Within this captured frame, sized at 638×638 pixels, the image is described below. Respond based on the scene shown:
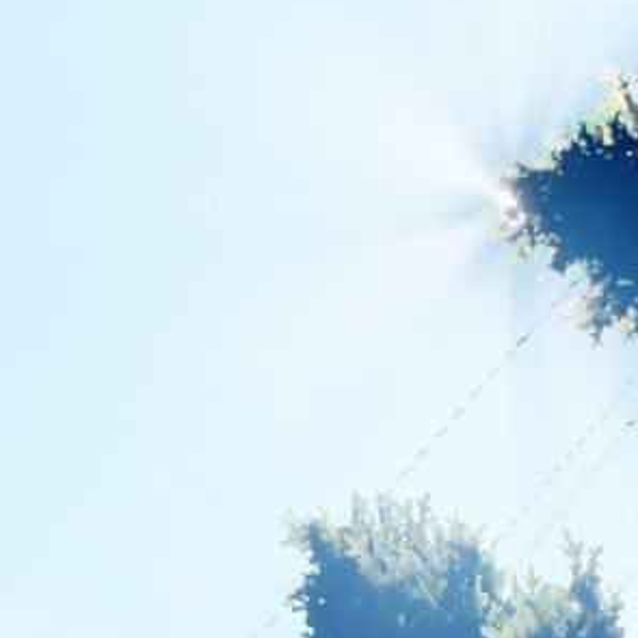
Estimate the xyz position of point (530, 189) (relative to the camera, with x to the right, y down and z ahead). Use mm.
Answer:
(2951, -1741, 9443)

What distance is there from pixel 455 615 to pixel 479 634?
360 millimetres

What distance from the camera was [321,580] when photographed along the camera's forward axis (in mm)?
7121

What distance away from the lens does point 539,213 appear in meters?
9.40

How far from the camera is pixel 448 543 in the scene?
6316 mm

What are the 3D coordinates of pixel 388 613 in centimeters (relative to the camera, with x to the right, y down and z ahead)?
(65, 269, 599)

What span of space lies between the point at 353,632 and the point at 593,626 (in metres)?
2.17

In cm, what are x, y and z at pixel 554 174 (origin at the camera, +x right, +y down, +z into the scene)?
(306, -182, 881)

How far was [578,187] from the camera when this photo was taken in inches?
349

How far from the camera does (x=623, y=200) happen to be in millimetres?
7794

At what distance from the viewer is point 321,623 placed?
5.94 meters

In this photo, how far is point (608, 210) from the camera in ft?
25.3

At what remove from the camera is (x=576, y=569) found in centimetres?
560

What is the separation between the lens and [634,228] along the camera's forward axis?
7.36m
